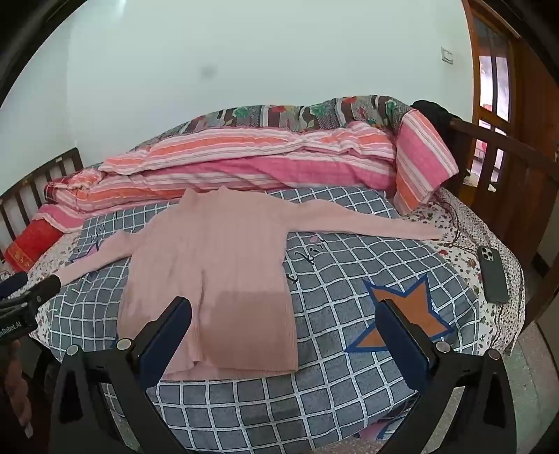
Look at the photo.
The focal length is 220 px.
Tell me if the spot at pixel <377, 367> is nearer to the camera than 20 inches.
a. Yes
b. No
a
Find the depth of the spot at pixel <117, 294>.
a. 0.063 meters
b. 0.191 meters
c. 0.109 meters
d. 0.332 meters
d
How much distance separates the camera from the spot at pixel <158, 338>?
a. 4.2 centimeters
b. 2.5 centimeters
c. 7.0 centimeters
c
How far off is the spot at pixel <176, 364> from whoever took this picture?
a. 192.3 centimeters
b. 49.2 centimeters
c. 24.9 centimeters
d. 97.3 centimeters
c
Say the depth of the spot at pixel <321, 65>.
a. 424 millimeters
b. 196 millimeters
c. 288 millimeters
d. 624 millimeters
d
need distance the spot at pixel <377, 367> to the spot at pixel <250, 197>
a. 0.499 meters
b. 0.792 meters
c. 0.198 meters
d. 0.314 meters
a
